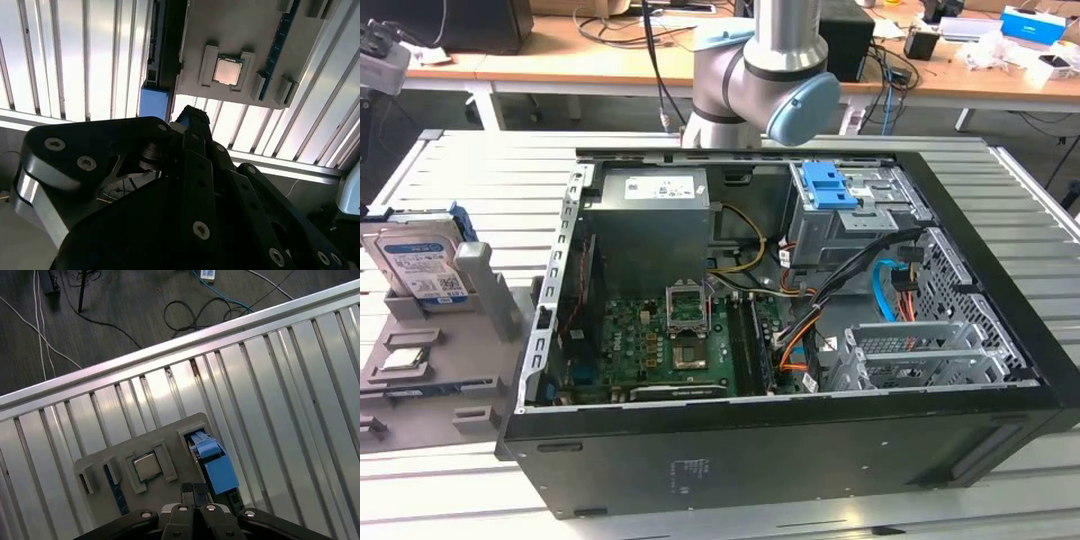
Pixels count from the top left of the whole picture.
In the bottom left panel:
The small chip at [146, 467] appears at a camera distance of 12.4 inches.
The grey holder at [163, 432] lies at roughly 12.8 inches from the camera.
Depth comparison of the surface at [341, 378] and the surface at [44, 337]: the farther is the surface at [44, 337].
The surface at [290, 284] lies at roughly 47.7 inches from the camera.
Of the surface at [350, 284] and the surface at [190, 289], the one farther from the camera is the surface at [190, 289].
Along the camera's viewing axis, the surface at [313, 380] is 13.4 inches out.
